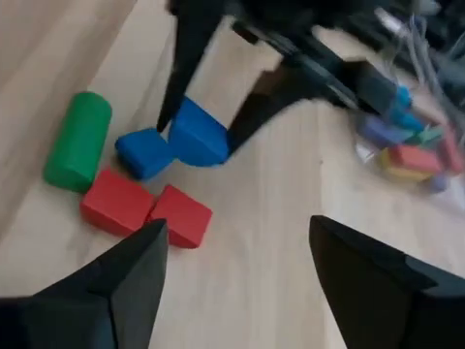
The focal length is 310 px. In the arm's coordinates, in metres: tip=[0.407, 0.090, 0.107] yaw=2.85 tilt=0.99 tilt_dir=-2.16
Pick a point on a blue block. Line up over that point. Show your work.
Blue block: pixel (198, 135)
Spot straight below the gripper: (151, 293)
Offset right in the image ≈ 0.000 m
Offset up in the image ≈ 0.072 m
Image right, in the arm's axes = (cos(yaw), sin(yaw)) = (cos(2.85), sin(2.85)) = (-0.958, 0.287)
Image up, in the arm's axes = (-sin(yaw), cos(yaw)) = (-0.287, -0.958)
Move = offset right * image right + offset up * image up = 0.000 * (-0.958, 0.287) + 0.072 * (-0.287, -0.958) = (-0.021, -0.069) m
Goal = tip + move = (0.407, 0.090) + (-0.021, -0.069) = (0.386, 0.021) m
Length of the move = sqrt((-0.021)^2 + (-0.069)^2) = 0.072 m
Lined up already (within 0.02 m)? 0.072 >= 0.02, so no
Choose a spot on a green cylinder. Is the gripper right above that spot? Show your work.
Green cylinder: pixel (71, 168)
Spot straight below the gripper: (151, 293)
Offset right in the image ≈ -0.062 m
Offset up in the image ≈ 0.059 m
Image right, in the arm's axes = (cos(yaw), sin(yaw)) = (cos(2.85), sin(2.85)) = (-0.958, 0.287)
Image up, in the arm's axes = (-sin(yaw), cos(yaw)) = (-0.287, -0.958)
Move = offset right * image right + offset up * image up = -0.062 * (-0.958, 0.287) + 0.059 * (-0.287, -0.958) = (0.042, -0.074) m
Goal = tip + move = (0.407, 0.090) + (0.042, -0.074) = (0.449, 0.016) m
Length of the move = sqrt(0.042^2 + (-0.074)^2) = 0.085 m
Lined up (within 0.02 m)? 0.085 >= 0.02, so no
